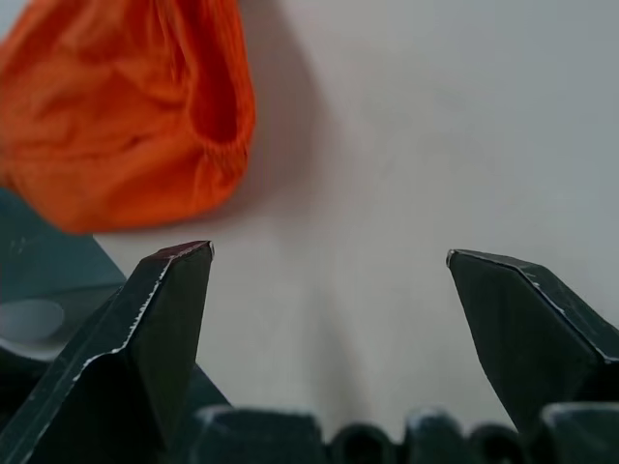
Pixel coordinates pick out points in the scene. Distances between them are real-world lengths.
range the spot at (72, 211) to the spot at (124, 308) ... 172 mm.
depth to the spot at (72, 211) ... 202 mm.
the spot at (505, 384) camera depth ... 75 mm.
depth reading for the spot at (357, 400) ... 148 mm.
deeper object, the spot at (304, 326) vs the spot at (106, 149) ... The spot at (106, 149).
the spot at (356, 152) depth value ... 187 mm.
